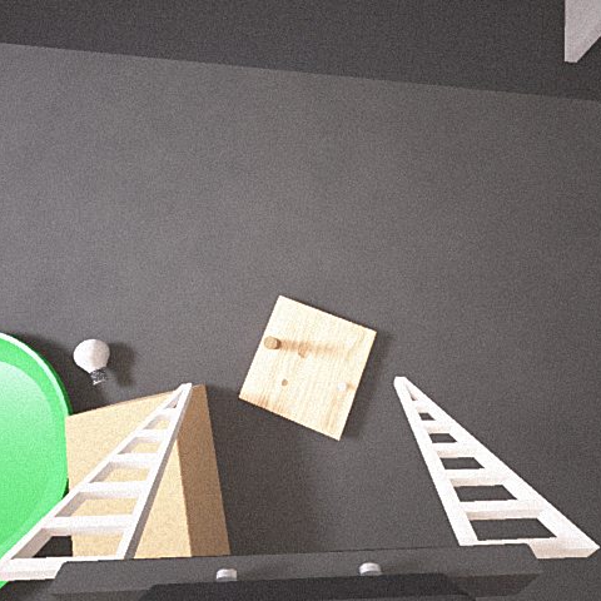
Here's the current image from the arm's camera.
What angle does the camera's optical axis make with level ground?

80°

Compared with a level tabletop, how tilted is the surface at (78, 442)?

0°

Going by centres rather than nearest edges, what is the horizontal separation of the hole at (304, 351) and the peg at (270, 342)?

3 centimetres

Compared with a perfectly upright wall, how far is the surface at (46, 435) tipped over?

90°

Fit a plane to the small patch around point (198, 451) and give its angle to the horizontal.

90°

